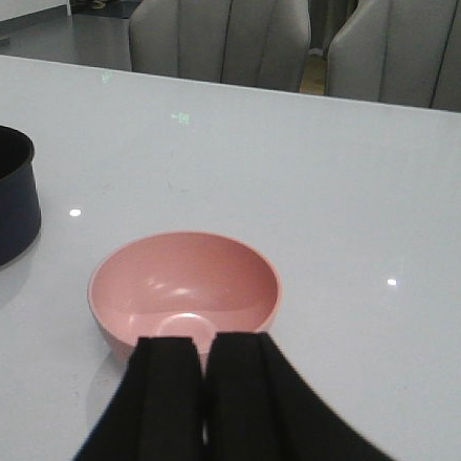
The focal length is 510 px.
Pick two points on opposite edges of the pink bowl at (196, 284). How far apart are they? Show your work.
Actual span ≈ 13.3 cm
Opposite edges: (88, 298), (280, 293)
Span in the image = √((280 - 88)² + (298 - 293)²) = 192 px
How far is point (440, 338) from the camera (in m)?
0.402
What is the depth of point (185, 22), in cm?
136.9
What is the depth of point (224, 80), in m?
1.412
